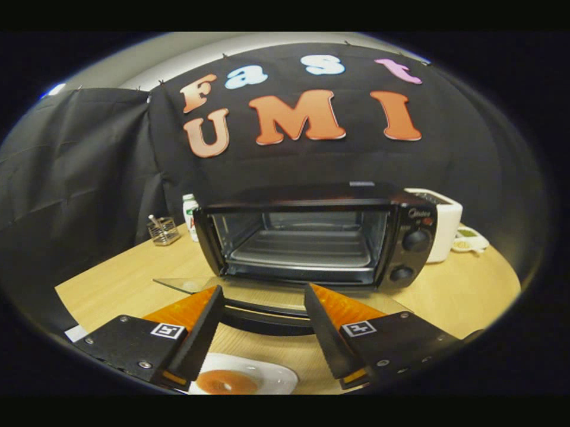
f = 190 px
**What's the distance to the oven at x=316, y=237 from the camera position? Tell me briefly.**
Somewhere near 0.418 m.

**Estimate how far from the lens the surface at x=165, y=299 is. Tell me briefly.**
About 0.299 m from the camera.

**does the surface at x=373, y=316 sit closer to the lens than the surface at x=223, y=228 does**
yes

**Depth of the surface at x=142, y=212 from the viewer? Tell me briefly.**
Roughly 1.028 m from the viewpoint.

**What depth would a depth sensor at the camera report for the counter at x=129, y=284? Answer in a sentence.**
I'd say 0.337 m.

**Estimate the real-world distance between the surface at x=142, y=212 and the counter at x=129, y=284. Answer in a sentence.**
I get 0.906 m.

